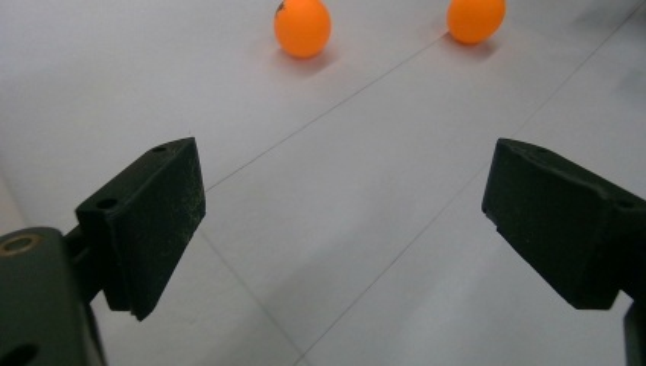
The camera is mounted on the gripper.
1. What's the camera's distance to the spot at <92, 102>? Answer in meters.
0.208
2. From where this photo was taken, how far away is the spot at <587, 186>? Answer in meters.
0.066
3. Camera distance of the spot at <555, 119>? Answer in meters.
0.213
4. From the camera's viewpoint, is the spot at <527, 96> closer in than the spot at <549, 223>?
No.
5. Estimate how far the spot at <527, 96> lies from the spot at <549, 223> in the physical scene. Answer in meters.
0.189
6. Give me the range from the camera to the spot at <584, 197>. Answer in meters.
0.066
